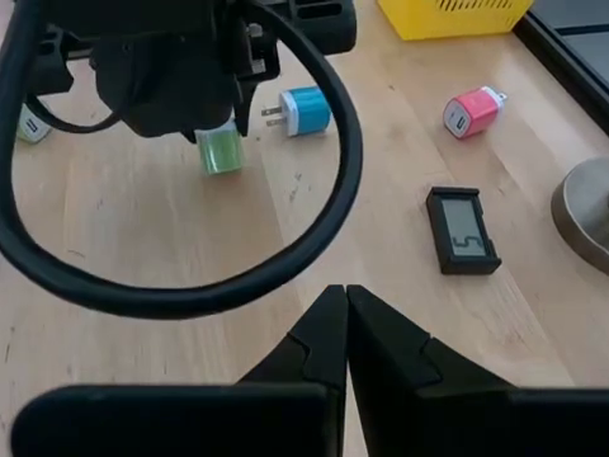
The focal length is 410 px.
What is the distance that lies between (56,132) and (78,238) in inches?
4.18

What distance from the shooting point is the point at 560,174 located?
1.076ft

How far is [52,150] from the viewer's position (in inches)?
12.11

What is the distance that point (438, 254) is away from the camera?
10.86 inches

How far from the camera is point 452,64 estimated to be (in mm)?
404

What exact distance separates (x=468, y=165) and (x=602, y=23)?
2.487m

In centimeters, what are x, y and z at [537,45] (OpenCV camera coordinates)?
(23.9, -18.8, 41.8)

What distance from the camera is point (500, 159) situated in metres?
0.333

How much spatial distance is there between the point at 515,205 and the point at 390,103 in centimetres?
13.6

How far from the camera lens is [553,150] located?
34.4 centimetres

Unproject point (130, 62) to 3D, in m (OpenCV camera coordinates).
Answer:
(-0.069, -0.066, 0.162)

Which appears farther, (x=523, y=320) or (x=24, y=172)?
(x=24, y=172)

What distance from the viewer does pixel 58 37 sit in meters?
0.208

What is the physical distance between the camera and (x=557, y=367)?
238 millimetres

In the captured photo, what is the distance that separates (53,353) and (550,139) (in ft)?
1.308

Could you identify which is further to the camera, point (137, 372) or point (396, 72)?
point (396, 72)

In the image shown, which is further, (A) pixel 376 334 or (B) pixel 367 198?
(B) pixel 367 198

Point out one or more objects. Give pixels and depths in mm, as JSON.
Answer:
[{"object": "small black digital display", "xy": [463, 229], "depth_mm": 276}, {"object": "pink charger", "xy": [473, 112], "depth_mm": 321}]
